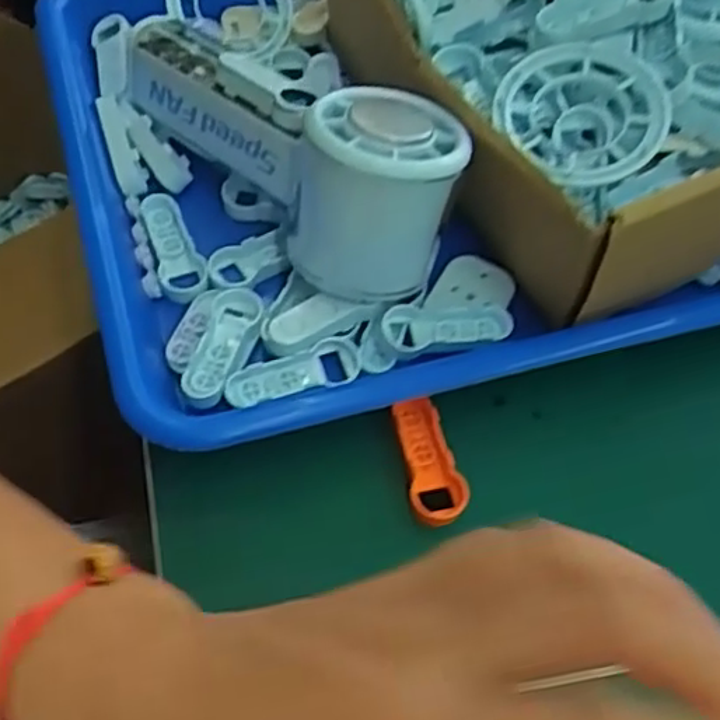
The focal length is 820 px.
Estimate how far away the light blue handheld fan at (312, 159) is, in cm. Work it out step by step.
Endpoints: (129, 54), (469, 163)
Physical span ≈ 13.7 cm
Span in the image = √((469 - 129)² + (163 - 54)²) = 357 px
Depth = focal length × physical span / span in the image = 820 × 13.7 / 357 = 31.5 cm
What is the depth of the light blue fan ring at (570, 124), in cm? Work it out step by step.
Endpoints: (491, 115), (672, 115)
Physical span ≈ 6.2 cm
Span in the image = 672 - 491 = 181 px
Depth = focal length × physical span / span in the image = 820 × 6.2 / 181 = 28.1 cm
